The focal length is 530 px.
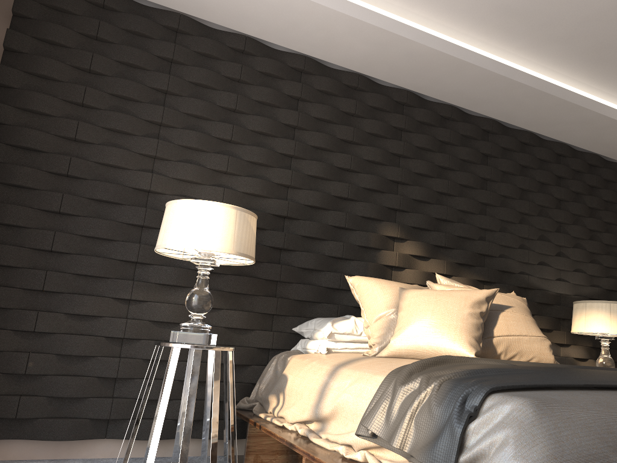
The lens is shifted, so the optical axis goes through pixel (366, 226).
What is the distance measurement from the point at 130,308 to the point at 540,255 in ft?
9.94

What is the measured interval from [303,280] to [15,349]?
1.51 metres

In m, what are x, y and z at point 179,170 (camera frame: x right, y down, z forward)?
(-1.06, -0.31, 3.01)

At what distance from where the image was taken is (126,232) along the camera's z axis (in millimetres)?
2845

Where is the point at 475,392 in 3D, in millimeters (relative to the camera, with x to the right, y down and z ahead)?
(304, 465, 1482)

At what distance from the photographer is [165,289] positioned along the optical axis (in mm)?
2902

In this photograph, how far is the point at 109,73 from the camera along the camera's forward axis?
292cm

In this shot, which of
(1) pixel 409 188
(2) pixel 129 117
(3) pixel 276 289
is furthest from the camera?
(1) pixel 409 188

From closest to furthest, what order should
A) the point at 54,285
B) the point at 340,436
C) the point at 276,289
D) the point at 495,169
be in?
the point at 340,436, the point at 54,285, the point at 276,289, the point at 495,169

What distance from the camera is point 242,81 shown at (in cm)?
329

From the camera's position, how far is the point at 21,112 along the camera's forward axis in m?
2.71

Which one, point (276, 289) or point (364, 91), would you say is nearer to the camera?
point (276, 289)

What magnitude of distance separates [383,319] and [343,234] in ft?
2.92

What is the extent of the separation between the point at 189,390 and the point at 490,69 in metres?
2.67

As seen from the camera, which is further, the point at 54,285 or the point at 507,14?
the point at 507,14

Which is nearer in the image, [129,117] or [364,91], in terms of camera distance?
[129,117]

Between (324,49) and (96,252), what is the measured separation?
6.02ft

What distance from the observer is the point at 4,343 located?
2.51m

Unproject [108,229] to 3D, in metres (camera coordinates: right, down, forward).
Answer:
(-1.36, 0.02, 2.78)

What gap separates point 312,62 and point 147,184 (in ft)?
4.43

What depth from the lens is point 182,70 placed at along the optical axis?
10.3 feet

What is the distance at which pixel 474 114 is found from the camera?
13.9ft

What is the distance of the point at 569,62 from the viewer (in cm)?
367
